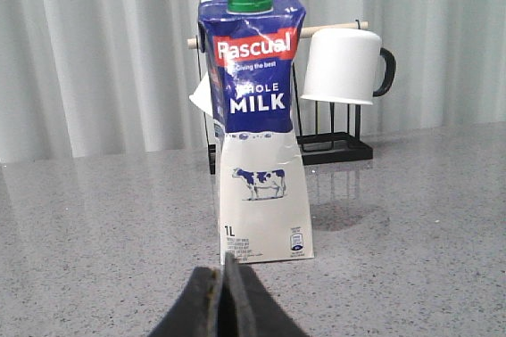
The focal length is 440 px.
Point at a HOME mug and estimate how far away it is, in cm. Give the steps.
Location: (342, 61)
Edges: (346, 102), (354, 30)
Span in the image = sqrt((354 - 346)^2 + (102 - 30)^2) = 72 px
True span: about 8.5 cm
Distance = focal length * true span / span in the image = 440 * 8.5 / 72 = 51.9 cm
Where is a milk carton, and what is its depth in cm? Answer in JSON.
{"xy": [265, 225], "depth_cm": 33.8}
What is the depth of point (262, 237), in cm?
34.3
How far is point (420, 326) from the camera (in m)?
0.266
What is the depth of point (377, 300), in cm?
29.4
